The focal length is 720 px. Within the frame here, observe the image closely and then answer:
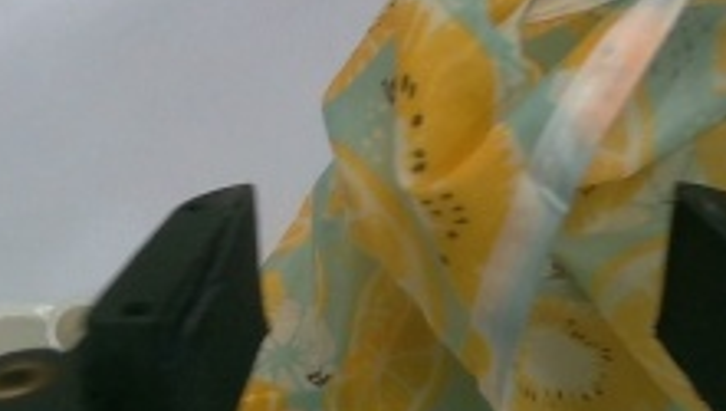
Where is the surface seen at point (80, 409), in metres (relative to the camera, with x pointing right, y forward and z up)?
(-0.025, 0.064, -0.018)

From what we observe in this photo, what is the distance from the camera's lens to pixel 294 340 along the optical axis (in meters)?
0.210

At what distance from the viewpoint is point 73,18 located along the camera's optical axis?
0.260 meters

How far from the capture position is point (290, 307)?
215 mm

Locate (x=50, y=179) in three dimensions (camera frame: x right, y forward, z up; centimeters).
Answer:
(-10.2, 23.7, 0.9)

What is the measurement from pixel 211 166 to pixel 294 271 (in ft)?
0.182

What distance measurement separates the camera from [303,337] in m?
0.207

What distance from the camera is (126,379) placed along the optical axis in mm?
71

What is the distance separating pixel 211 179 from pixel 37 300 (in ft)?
0.219

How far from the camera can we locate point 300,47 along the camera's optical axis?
0.280 metres

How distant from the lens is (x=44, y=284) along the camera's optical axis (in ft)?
0.736

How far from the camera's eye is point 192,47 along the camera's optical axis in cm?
26.8

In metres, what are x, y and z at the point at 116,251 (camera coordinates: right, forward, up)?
(-0.079, 0.233, -0.015)

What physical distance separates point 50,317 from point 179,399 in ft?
0.424

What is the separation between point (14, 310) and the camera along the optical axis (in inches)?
7.28

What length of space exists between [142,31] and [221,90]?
0.120 feet
